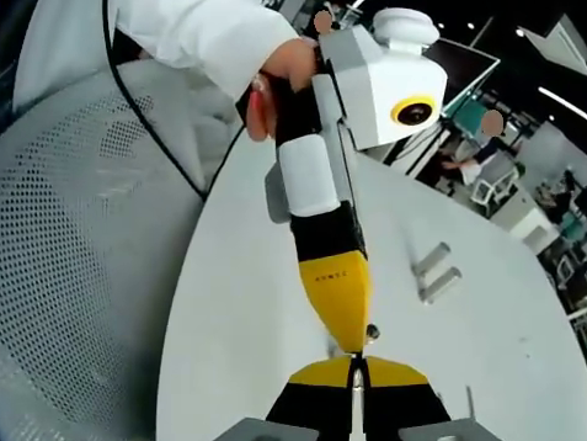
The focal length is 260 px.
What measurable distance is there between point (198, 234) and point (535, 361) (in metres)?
0.639

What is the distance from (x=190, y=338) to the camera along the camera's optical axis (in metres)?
0.188

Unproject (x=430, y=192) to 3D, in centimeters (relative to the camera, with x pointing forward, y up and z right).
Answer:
(60.5, 7.7, 34.6)

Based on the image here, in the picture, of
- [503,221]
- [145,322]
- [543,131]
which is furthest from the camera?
[543,131]

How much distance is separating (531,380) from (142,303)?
1.981 feet

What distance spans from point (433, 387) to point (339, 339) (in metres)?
0.218

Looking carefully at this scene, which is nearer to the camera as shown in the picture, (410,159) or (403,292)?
(403,292)

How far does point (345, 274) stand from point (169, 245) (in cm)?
21.1

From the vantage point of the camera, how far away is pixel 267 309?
0.234 meters

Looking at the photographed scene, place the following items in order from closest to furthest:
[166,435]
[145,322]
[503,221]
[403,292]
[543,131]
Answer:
[166,435] → [145,322] → [403,292] → [503,221] → [543,131]

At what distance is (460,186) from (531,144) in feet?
12.077

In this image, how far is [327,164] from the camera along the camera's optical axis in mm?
101

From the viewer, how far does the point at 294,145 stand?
0.102 m

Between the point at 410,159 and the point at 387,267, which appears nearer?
the point at 387,267

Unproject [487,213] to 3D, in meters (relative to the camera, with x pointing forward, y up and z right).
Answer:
(2.797, 0.145, 2.558)

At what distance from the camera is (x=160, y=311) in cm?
21.2

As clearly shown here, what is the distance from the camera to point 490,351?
282mm

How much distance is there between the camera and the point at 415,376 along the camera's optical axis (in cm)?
7.5

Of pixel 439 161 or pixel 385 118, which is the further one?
pixel 439 161

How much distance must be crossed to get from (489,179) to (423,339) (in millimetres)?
2552

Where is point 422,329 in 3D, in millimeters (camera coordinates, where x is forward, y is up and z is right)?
(276, -135, 157)

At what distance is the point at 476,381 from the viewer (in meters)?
0.236

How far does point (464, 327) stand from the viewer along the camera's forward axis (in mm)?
303
